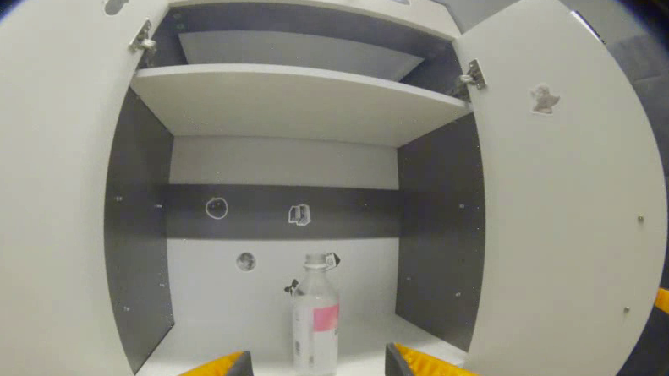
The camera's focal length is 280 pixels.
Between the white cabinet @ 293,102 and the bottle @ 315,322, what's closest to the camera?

the bottle

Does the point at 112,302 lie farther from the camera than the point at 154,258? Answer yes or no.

no

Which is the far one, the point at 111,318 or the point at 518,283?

the point at 518,283

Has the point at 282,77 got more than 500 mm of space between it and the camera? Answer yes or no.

no

